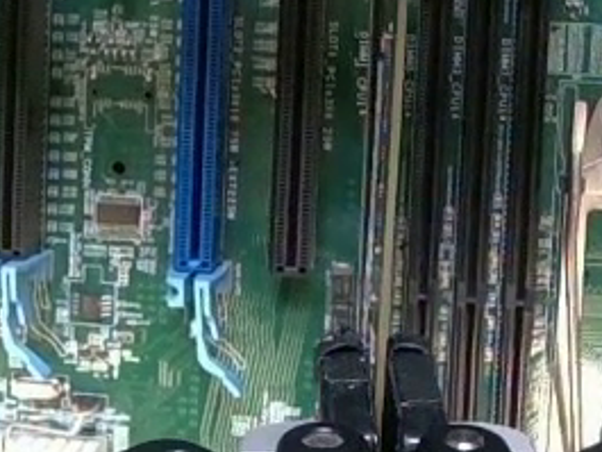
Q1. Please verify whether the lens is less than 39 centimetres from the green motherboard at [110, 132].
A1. yes

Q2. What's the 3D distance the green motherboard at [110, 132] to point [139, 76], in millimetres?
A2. I'd say 14 millimetres.

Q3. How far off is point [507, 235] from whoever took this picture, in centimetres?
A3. Around 19.2 centimetres.

